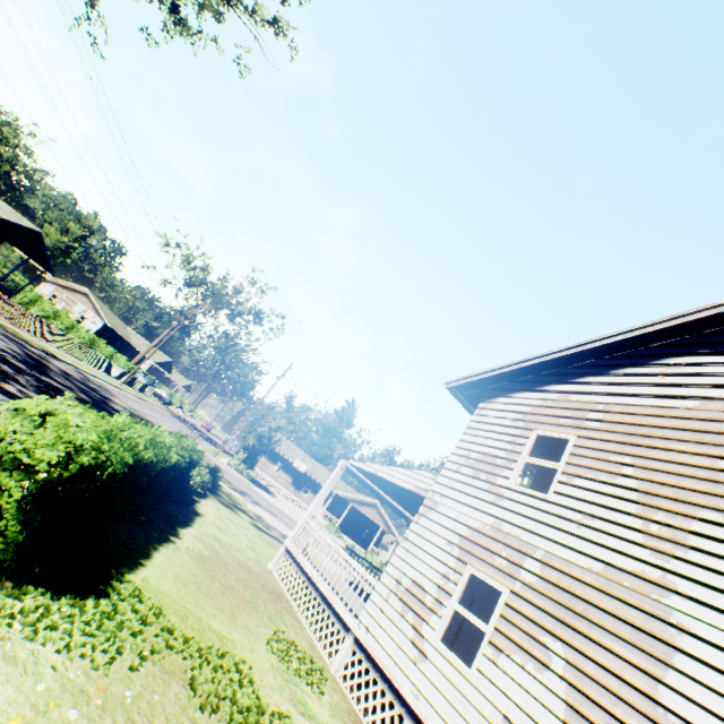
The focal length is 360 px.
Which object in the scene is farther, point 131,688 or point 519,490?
point 519,490

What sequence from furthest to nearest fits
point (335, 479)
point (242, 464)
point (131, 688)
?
point (242, 464)
point (335, 479)
point (131, 688)

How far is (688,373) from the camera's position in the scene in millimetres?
7254

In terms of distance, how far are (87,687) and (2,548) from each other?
1709mm

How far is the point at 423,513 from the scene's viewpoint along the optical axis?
9477 mm

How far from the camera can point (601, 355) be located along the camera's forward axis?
8953mm

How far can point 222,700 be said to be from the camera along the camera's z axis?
4.87m

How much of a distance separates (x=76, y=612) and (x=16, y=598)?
0.73m

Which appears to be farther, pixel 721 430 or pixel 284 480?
pixel 284 480

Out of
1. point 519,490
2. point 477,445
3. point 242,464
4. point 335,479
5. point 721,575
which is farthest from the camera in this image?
point 242,464

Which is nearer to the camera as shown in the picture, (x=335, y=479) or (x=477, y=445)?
(x=477, y=445)

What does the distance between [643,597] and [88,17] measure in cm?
2781

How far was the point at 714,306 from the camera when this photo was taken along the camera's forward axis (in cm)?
721

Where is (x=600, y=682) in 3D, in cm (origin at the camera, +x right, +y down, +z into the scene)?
(338, 455, 513)

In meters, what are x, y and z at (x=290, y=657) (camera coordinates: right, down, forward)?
(-1.43, 5.91, 7.23)

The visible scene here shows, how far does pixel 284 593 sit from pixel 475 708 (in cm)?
680

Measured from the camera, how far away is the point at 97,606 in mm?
4844

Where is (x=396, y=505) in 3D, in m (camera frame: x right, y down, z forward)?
(1.45, 6.02, 15.22)

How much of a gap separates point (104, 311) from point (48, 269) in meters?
19.7

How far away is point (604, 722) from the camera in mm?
4852

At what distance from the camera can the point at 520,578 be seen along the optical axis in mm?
6781

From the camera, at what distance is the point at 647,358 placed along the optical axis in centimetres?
811

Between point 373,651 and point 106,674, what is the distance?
550 cm
